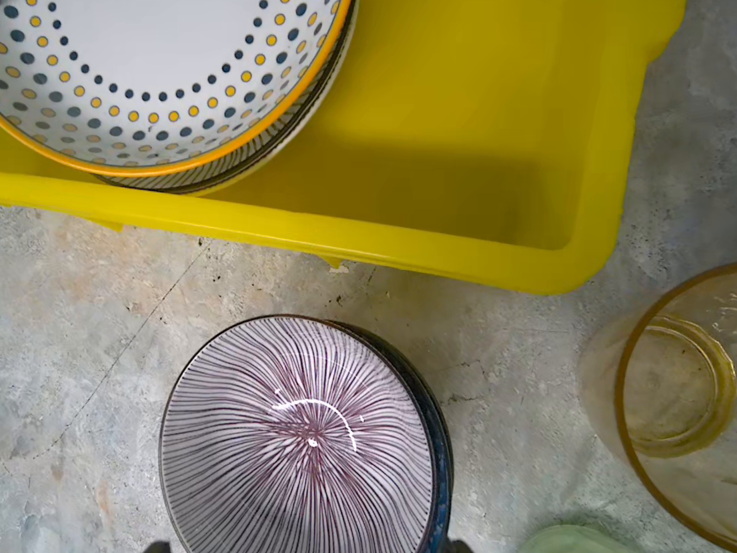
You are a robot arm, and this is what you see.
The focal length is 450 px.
Q1. Not the pixel distance, the real one: how far is the surface at (307,325) from the surface at (140,402) (mm)?
A1. About 170 millimeters.

Q2. Depth reading at the surface at (156,176) (mm)?
A2. About 209 millimeters.

Q3. is the surface at (90,88) closer than 100 millimeters to the camera
(yes/no)
A3. No.

